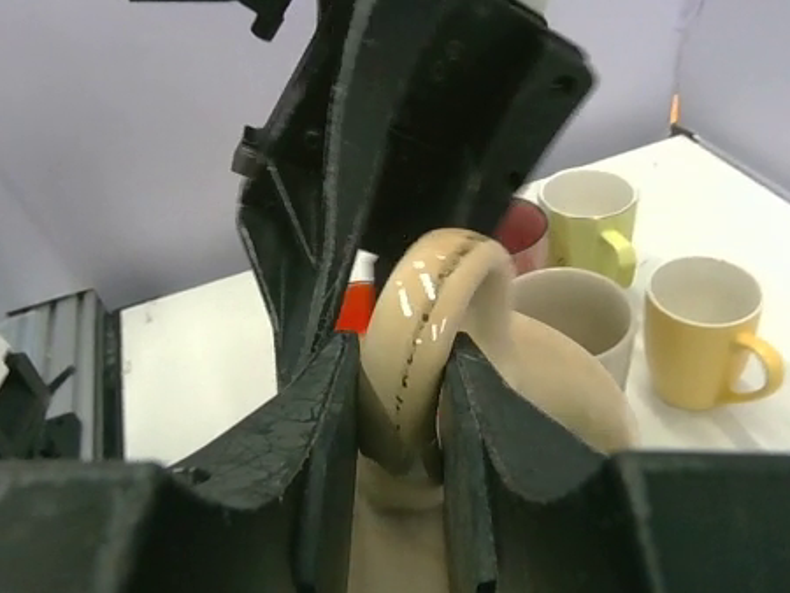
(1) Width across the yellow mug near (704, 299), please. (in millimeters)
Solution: 80 mm
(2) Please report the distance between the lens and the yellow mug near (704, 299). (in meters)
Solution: 0.532 m
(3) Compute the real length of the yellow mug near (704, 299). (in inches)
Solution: 4.4 in
